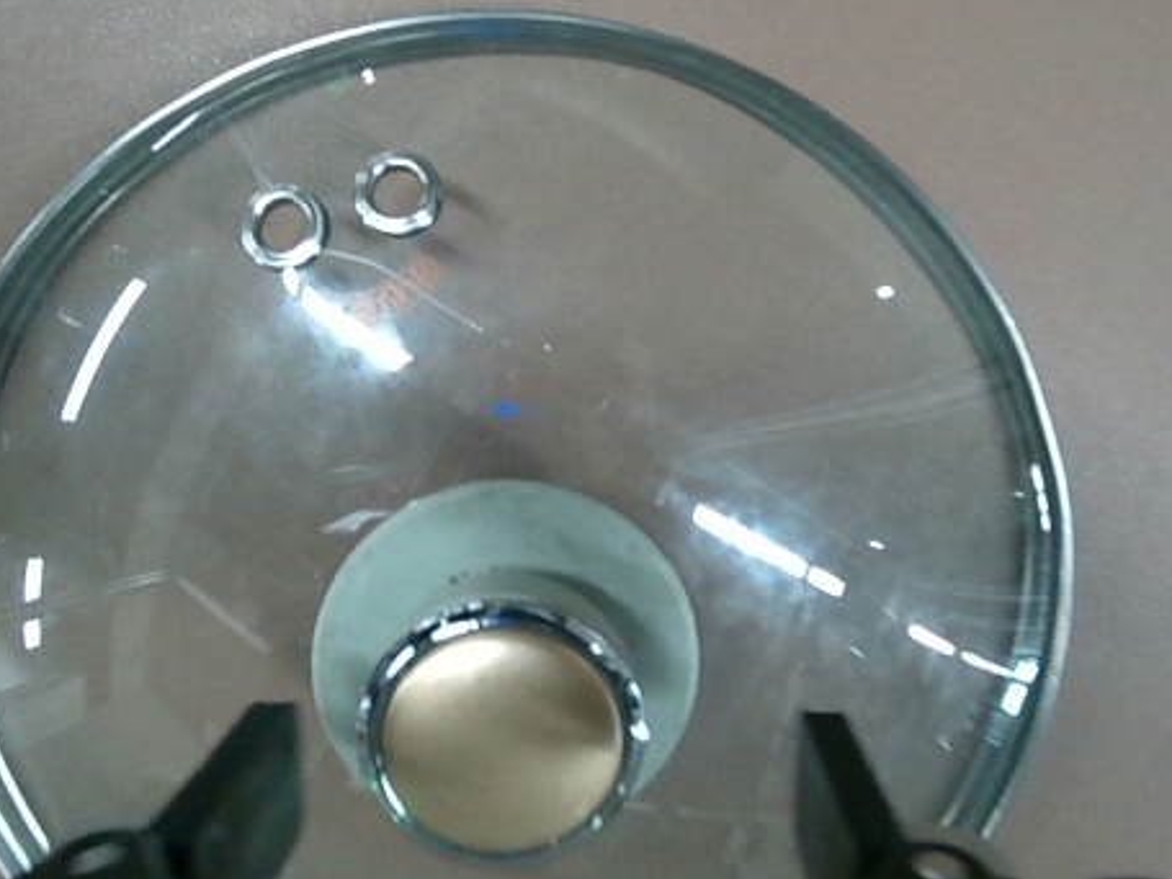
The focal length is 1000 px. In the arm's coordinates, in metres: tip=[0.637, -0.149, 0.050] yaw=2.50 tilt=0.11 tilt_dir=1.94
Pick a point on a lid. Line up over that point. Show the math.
Lid: at (495, 390)
Going straight down, the gripper lands at: (548, 778)
Offset right in the image: about -0.008 m
Offset up in the image: about 0.058 m
Image right, in the arm's axes = (cos(yaw), sin(yaw)) = (cos(2.50), sin(2.50)) = (-0.801, 0.598)
Image up, in the arm's axes = (-sin(yaw), cos(yaw)) = (-0.598, -0.801)
Move = offset right * image right + offset up * image up = -0.008 * (-0.801, 0.598) + 0.058 * (-0.598, -0.801) = (-0.028, -0.051) m
Goal = tip + move = (0.637, -0.149) + (-0.028, -0.051) = (0.609, -0.200) m
Distance to move = sqrt((-0.028)^2 + (-0.051)^2) = 0.058 m
Lined up before moving (within 0.02 m)? 0.058 >= 0.02, so no
